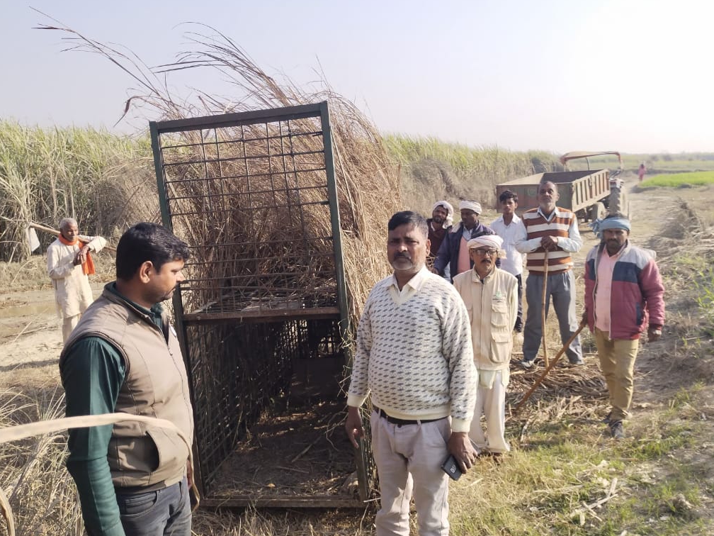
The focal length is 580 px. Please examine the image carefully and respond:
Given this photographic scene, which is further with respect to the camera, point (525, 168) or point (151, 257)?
point (525, 168)

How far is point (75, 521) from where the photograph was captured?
2.81m

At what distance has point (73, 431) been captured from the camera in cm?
187

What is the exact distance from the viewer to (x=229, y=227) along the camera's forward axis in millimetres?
3940

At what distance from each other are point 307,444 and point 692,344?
4531 mm

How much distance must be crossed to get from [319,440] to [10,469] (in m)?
2.46

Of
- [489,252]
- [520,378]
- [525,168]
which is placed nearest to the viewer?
[489,252]

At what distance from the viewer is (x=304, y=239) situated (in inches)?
149

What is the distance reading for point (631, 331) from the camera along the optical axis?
4.54 m

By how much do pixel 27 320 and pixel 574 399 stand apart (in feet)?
26.8

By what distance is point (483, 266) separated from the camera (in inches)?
164

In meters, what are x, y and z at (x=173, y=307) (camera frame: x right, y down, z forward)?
(-1.17, 0.25, 3.65)

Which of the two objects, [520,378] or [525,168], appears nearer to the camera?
[520,378]

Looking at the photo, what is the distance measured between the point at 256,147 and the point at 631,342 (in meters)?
3.24

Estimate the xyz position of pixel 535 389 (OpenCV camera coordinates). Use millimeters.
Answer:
(1649, 1120, 5412)

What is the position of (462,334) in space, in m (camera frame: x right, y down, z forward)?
(0.49, 0.31, 2.73)

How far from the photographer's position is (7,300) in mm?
10413

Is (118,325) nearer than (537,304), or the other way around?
(118,325)

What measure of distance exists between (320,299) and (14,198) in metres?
10.7

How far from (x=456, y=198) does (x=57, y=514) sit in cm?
2194

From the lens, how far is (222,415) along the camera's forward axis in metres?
4.42

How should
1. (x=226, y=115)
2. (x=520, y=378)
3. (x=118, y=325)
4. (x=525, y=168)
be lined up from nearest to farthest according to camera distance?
(x=118, y=325) < (x=226, y=115) < (x=520, y=378) < (x=525, y=168)

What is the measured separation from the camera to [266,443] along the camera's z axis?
4.80 meters
